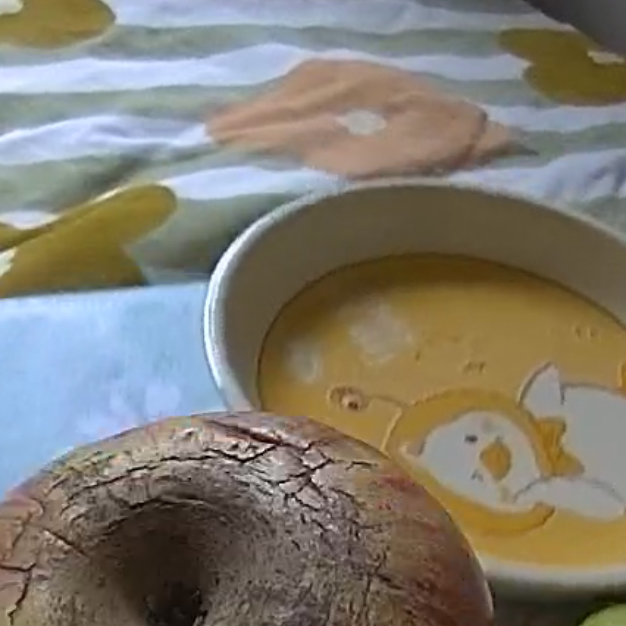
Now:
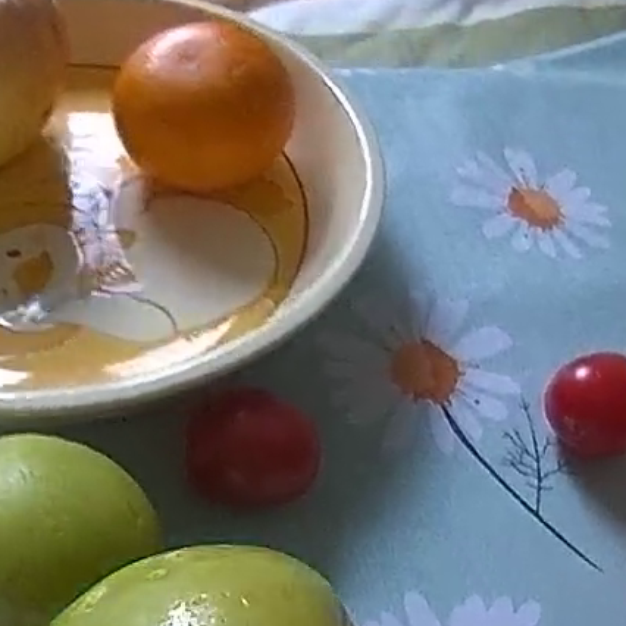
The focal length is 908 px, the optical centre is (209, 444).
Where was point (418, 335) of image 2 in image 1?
out of view
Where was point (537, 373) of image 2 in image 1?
out of view
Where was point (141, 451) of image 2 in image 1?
hidden
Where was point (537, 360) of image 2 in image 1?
out of view
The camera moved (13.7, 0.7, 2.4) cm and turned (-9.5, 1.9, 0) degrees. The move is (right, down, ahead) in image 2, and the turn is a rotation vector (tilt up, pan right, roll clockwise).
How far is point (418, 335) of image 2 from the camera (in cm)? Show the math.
In image 1: out of view, so can't triangulate
Depth by eye ≈ 26.9 cm
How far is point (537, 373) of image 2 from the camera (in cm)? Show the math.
In image 1: out of view, so can't triangulate
Depth by eye ≈ 26.4 cm
